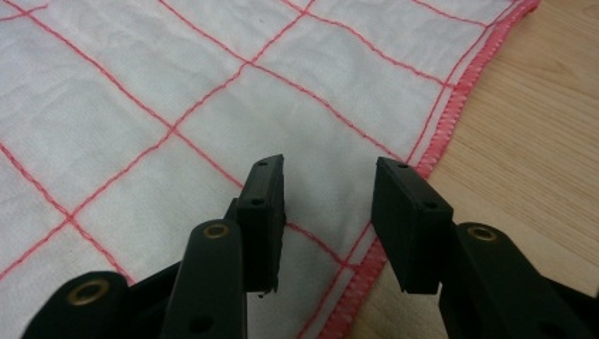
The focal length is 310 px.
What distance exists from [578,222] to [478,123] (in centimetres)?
5.3

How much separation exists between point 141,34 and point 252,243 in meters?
0.124

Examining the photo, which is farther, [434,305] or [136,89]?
[136,89]

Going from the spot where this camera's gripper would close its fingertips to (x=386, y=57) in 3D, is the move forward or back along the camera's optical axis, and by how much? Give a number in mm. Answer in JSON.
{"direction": "forward", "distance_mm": 36}

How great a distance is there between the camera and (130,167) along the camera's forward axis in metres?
0.114

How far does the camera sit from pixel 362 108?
13.4 centimetres

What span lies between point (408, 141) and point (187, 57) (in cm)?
10.5

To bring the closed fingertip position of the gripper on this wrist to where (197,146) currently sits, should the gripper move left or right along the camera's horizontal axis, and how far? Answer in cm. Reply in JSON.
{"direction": "left", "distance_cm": 4.9}

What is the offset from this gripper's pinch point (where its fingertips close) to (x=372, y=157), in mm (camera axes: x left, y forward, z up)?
(-21, 12, 11)

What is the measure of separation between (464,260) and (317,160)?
69mm

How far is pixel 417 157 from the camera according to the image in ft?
0.413

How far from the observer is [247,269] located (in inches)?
2.84

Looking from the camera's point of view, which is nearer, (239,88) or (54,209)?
(54,209)

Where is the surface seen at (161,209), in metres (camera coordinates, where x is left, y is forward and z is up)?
(0.049, 0.109, -0.014)

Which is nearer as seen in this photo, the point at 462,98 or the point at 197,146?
the point at 197,146

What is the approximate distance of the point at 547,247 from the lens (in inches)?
4.48

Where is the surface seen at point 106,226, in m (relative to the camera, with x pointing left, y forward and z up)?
(0.066, 0.105, -0.020)

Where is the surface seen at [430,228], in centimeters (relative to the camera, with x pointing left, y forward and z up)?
(-2.9, 6.9, -1.3)

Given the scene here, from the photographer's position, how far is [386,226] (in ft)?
0.277

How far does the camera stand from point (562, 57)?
15.8 centimetres

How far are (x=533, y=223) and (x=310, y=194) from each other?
8.7 centimetres

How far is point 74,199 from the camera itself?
107mm

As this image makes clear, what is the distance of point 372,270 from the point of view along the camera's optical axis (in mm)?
105

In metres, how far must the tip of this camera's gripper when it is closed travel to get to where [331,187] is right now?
0.006

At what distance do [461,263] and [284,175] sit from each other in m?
0.069
